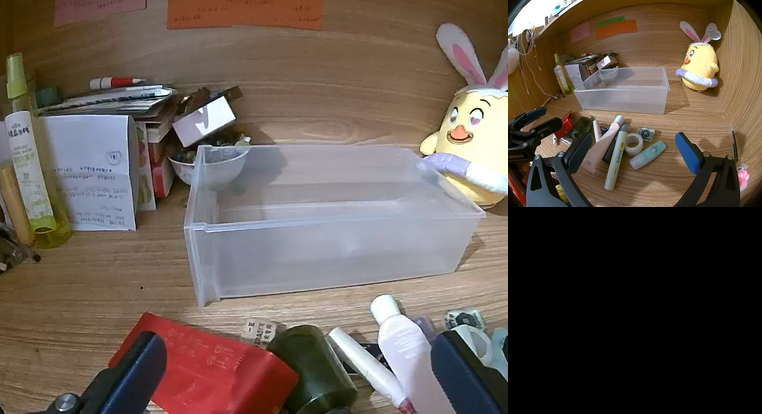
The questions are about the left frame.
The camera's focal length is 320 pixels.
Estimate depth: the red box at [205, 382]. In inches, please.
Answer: Its depth is about 5.7 inches.
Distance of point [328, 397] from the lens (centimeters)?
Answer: Close to 14.3 centimeters.
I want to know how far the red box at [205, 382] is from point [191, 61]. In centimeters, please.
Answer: Just about 39.3 centimeters.
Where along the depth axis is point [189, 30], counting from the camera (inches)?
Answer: It's 15.1 inches away.
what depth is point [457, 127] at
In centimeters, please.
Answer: Around 37.0 centimeters.
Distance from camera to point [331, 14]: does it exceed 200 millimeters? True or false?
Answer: true
